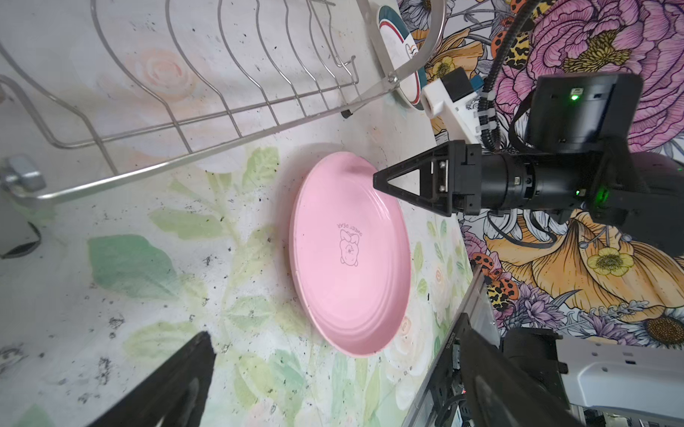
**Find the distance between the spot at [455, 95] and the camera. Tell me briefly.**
About 10.3 inches.

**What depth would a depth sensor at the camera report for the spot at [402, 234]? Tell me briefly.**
Roughly 13.6 inches.

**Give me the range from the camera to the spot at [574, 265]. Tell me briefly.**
The spot at [574, 265] sits about 22.7 inches away.

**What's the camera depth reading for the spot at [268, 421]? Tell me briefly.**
Roughly 7.6 inches.

